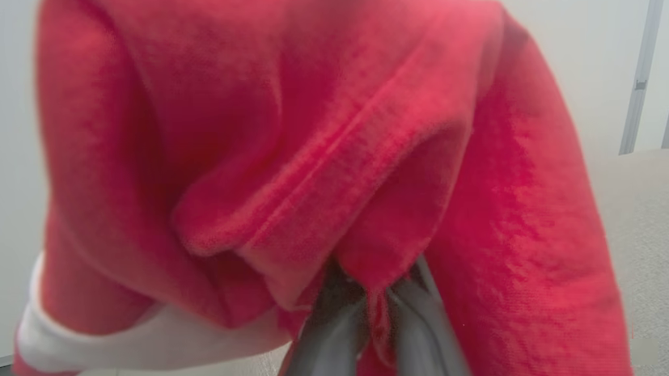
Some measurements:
Prompt: Please verify whether the lens is less than 1500 mm from the surface at [592, 16].
(A) No
(B) Yes
Response: B

Prompt: The surface at [593, 107] is less than 430 mm from camera, true?
(A) Yes
(B) No
Response: B

Prompt: Between the surface at [550, 30] and the surface at [15, 223], what's the distance?
(A) 1205 mm
(B) 670 mm
Response: A

Prompt: 2000 mm — is the surface at [599, 56] closer than that to the camera?
(A) No
(B) Yes
Response: B

Prompt: How far back from the lens is the surface at [550, 30]?
(A) 587 mm
(B) 363 mm
(C) 1536 mm
(D) 950 mm
Response: D

Prompt: From the camera, how far is the surface at [15, 223]?
(A) 719 mm
(B) 2943 mm
(C) 1455 mm
Response: A

Prompt: does the camera sit more than 400 mm from the surface at [4, 48]
(A) Yes
(B) No
Response: A

